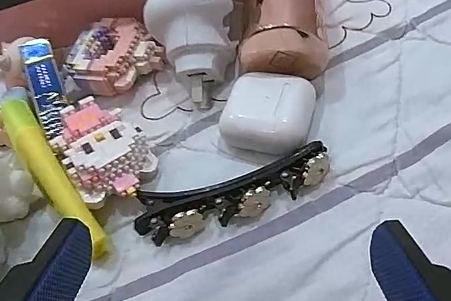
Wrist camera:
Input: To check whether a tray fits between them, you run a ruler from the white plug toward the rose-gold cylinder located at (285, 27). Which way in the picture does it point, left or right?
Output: Right
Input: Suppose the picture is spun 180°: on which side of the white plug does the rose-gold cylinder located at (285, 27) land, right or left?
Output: Left
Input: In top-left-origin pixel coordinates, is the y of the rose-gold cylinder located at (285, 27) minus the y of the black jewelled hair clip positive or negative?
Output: Negative
